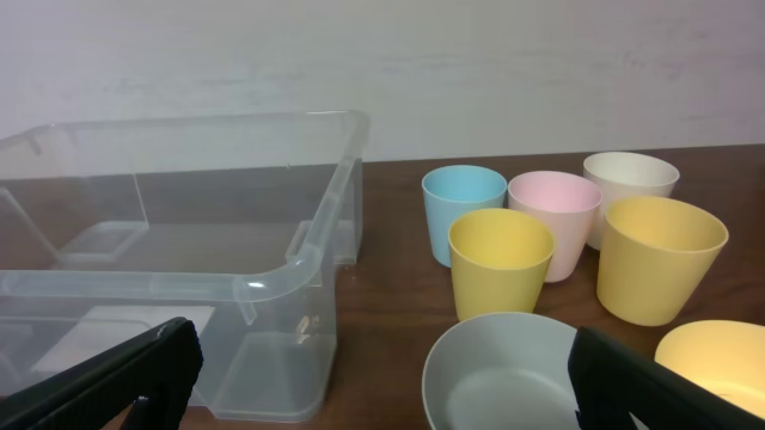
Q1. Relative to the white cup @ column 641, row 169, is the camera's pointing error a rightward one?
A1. no

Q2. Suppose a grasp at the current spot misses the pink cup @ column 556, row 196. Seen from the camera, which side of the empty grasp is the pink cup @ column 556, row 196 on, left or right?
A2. right

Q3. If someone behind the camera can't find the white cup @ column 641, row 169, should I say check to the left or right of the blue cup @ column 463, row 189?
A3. right

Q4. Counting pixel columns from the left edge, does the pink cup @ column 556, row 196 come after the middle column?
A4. yes

